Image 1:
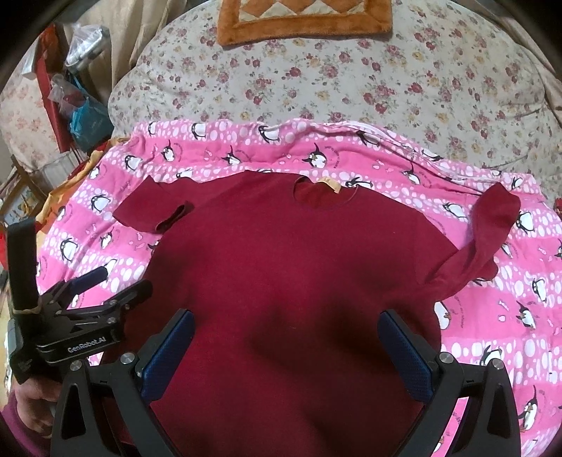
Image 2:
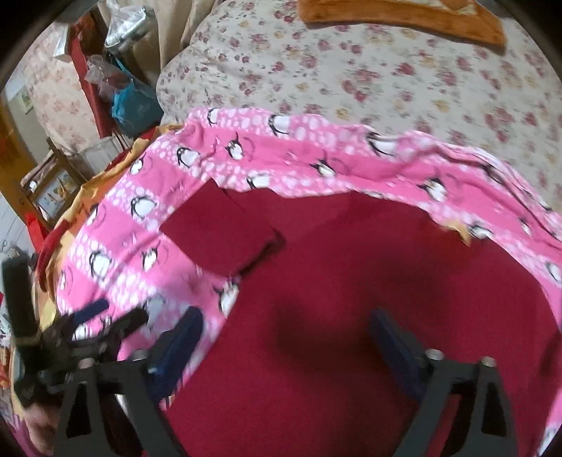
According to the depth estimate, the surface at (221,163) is 41.0 cm from the camera.
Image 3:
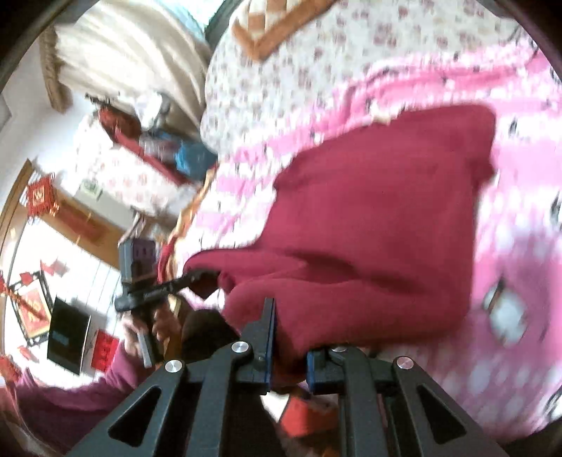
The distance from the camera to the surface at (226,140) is 83.8 cm.
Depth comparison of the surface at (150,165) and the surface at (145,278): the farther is the surface at (150,165).
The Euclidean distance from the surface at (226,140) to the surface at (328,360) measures 96.0 cm.
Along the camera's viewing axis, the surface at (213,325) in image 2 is 21.0 cm out.
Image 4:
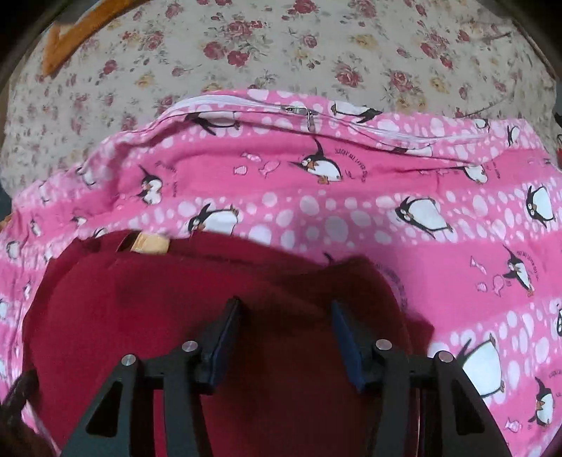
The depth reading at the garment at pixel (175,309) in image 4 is 11.7 cm.
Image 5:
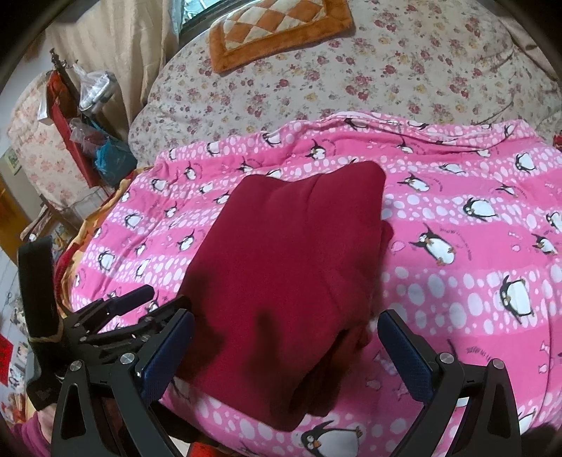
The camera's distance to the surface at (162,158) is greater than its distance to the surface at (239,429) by 44.9 cm.
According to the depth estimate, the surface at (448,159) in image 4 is 16.7 cm from the camera.
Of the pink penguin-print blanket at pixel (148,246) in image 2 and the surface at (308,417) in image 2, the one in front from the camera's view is the surface at (308,417) in image 2.
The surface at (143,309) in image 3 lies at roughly 27.1 cm from the camera.
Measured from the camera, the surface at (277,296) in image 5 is 16.2 cm away.
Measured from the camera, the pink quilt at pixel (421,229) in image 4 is 15.6 cm away.
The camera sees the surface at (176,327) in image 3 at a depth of 29.9 cm.
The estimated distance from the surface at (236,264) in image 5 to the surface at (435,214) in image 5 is 24.7 cm.
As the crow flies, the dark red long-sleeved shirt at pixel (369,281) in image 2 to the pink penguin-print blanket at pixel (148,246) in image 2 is 35.0 cm.
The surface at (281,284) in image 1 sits 21.3 cm from the camera.
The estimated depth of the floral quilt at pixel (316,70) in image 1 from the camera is 33.2 cm.
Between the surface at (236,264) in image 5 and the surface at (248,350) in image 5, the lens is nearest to the surface at (248,350) in image 5.
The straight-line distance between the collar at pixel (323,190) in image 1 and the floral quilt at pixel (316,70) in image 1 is 27.6 cm.
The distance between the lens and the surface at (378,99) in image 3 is 35.1 cm.
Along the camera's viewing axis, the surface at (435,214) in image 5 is 22.5 cm out.
